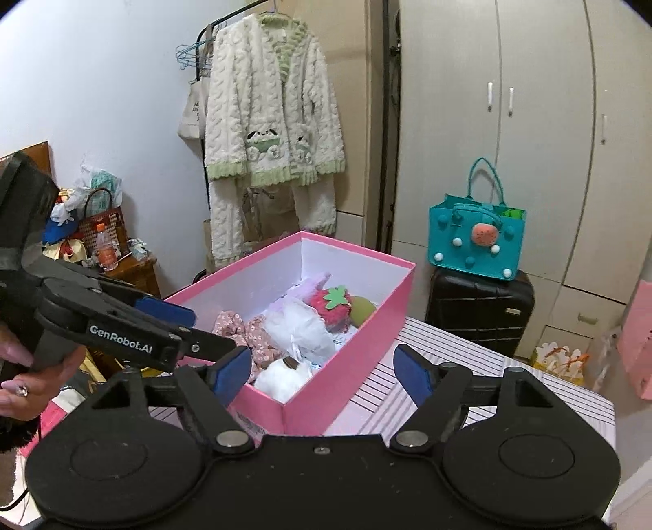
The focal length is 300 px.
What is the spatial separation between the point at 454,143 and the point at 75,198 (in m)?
1.376

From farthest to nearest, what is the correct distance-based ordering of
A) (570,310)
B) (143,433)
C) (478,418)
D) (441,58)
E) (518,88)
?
(570,310) > (441,58) > (518,88) > (478,418) > (143,433)

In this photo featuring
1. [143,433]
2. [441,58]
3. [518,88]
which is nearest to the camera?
[143,433]

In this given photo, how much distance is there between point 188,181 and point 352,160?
83.4 centimetres

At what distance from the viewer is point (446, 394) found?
0.252 ft

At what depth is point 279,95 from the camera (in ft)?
2.886

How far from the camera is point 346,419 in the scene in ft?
1.037

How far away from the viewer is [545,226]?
2.696ft

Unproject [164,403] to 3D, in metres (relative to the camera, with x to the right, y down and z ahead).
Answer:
(-0.047, 0.036, 0.078)

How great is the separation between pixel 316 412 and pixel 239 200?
90.1 centimetres

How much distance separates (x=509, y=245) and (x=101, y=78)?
1668 millimetres

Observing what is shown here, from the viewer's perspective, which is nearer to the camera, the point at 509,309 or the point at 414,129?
the point at 509,309

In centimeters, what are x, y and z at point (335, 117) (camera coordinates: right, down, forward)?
(5.7, -63.4, 104.1)

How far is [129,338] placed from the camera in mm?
123

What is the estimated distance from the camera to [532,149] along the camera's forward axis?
741 mm

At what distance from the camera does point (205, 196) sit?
1.505 metres

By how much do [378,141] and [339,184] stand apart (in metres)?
0.262

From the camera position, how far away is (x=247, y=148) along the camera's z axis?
90.4cm

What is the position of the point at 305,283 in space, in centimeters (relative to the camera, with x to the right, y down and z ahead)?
(-2.4, 0.1, 44.8)

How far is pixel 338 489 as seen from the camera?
0.147ft

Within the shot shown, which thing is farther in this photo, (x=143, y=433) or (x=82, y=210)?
(x=82, y=210)

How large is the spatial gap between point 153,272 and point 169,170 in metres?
0.584
